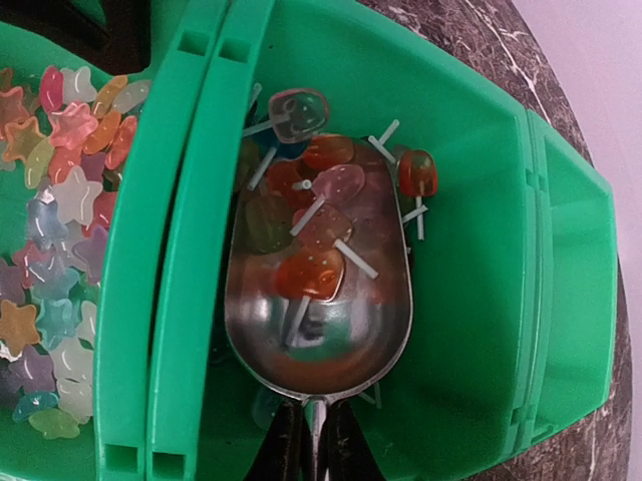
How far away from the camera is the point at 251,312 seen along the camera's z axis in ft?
0.345

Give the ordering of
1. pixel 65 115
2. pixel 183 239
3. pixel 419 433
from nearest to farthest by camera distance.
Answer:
pixel 183 239 < pixel 65 115 < pixel 419 433

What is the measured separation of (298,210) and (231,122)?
5.9cm

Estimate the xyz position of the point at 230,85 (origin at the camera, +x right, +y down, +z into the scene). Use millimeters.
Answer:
(-18, -33, 67)

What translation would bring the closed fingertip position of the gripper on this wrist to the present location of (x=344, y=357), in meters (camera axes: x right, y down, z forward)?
(0.010, -0.015, 0.010)

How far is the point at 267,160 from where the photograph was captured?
12.6 cm

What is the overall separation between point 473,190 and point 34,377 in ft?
0.630

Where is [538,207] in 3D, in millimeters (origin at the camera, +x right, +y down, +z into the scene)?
(87, -13, 112)

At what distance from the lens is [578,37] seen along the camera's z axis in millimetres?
288

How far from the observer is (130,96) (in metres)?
0.106

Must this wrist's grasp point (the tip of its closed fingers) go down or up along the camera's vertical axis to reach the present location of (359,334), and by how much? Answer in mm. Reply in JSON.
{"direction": "up", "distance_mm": 22}

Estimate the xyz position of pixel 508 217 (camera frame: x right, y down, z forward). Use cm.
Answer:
(7.4, -0.9, 11.5)

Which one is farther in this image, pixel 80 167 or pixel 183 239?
pixel 80 167

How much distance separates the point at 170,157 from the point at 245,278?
0.183ft

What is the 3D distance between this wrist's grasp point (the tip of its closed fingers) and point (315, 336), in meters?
0.025

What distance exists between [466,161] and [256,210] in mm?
91

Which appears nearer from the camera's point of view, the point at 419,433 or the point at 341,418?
the point at 341,418

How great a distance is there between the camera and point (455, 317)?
0.131 metres

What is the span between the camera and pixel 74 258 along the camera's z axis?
101mm

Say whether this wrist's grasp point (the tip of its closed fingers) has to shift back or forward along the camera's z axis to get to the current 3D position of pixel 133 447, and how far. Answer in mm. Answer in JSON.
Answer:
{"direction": "back", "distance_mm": 41}

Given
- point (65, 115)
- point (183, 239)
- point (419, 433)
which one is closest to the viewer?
point (183, 239)

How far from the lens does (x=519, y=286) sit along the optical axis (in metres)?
0.106

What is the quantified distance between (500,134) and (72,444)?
20.2cm

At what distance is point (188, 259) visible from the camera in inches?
2.39

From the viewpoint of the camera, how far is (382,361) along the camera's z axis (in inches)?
4.03

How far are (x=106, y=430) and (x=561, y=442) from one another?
1.196 feet

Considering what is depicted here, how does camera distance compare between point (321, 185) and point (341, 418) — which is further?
point (321, 185)
